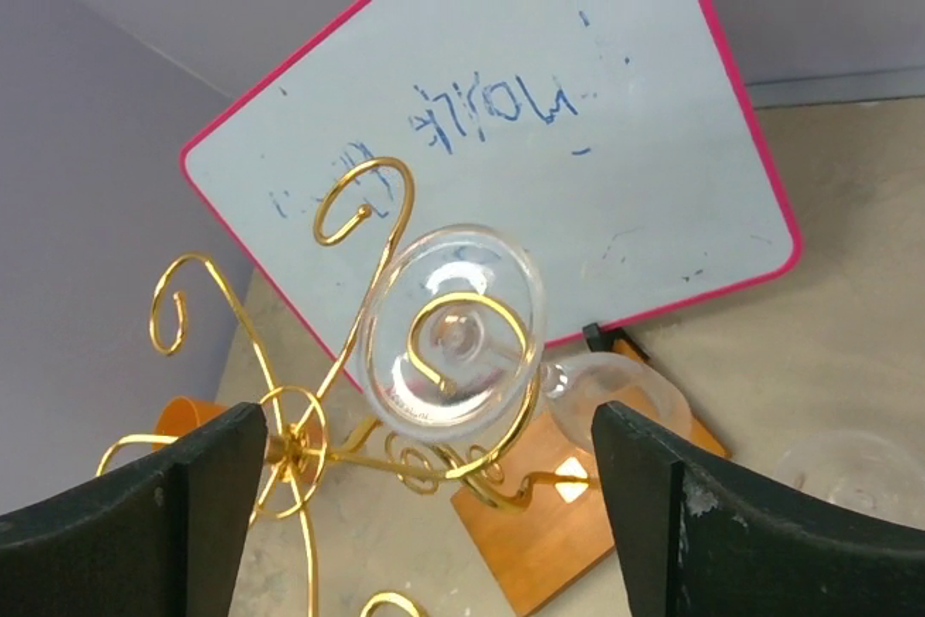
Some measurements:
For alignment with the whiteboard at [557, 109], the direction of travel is right.
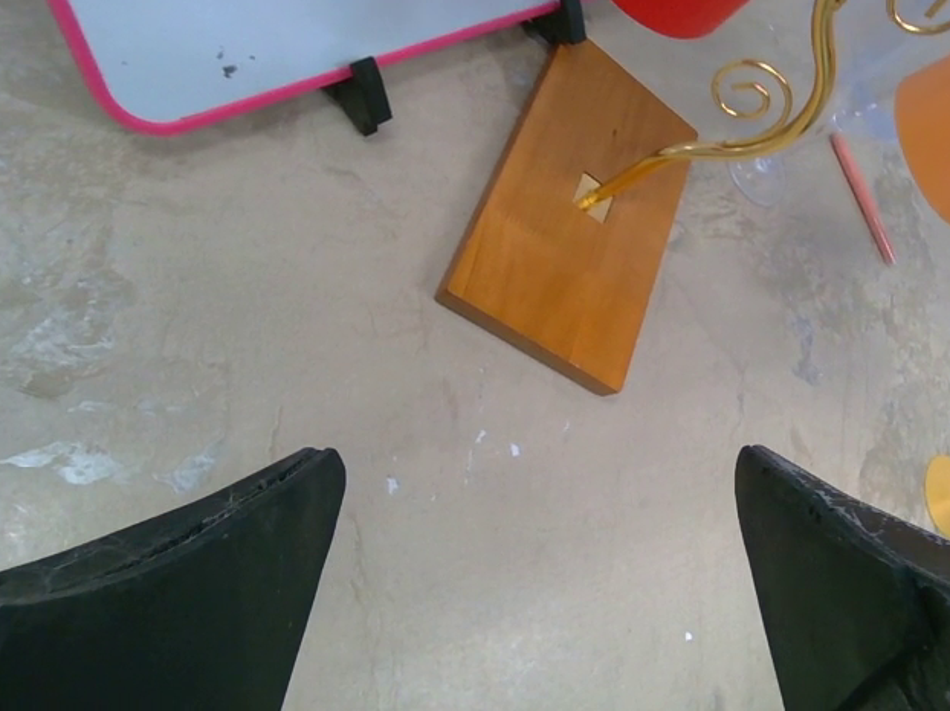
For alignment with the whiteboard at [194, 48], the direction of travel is left.
